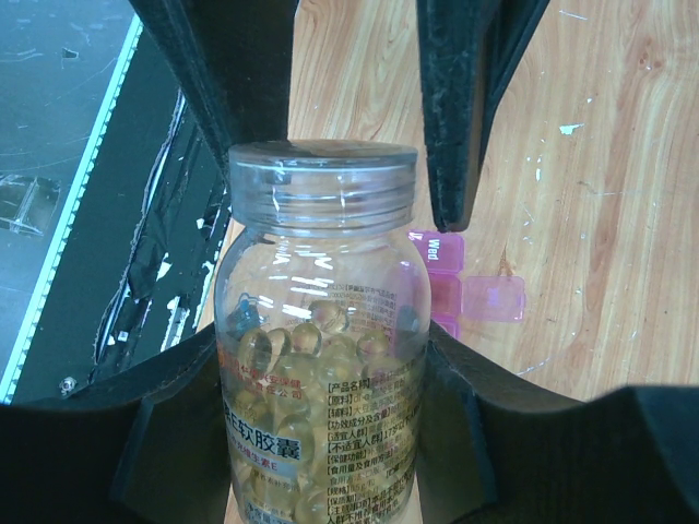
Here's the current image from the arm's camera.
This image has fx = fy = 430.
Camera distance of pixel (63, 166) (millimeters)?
approx. 328 mm
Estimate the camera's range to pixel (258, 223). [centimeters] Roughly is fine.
approx. 8 cm
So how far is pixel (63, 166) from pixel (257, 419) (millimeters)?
approx. 332 mm
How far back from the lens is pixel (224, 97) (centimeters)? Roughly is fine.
approx. 9 cm
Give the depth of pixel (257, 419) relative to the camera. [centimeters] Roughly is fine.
approx. 9 cm
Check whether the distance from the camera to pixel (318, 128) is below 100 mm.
no
